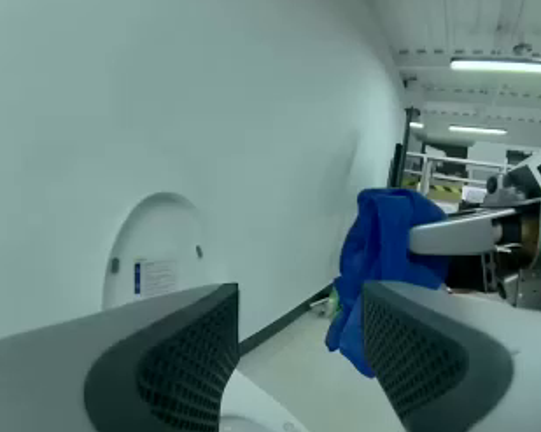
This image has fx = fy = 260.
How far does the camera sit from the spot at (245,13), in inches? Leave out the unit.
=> 36
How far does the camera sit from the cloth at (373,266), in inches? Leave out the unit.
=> 9
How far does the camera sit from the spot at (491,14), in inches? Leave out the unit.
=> 58
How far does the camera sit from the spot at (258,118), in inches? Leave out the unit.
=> 46
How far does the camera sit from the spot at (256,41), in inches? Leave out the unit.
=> 40
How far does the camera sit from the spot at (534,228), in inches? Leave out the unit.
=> 6
